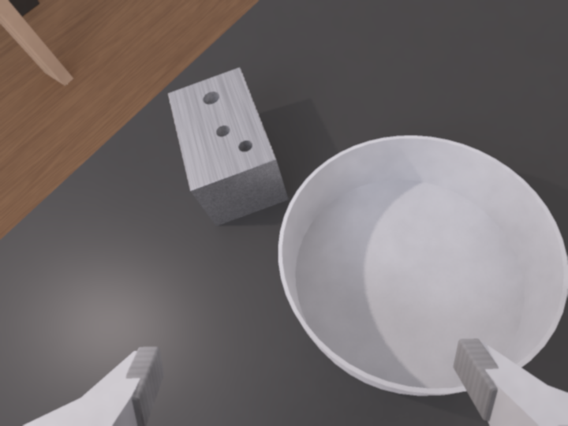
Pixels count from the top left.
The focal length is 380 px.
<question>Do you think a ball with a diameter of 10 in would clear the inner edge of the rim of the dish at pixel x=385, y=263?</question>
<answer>no</answer>
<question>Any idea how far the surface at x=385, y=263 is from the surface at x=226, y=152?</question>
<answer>5 in</answer>
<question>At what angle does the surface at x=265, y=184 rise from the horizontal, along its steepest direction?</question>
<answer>90 deg</answer>
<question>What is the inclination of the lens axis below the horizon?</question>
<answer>60 deg</answer>
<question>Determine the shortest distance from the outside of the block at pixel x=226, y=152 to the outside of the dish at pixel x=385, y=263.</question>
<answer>1 in</answer>
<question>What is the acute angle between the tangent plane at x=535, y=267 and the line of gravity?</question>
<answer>2 deg</answer>
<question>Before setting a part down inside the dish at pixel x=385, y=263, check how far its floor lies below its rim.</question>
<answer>2 in</answer>
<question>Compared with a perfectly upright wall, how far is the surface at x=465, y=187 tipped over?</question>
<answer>3 deg</answer>
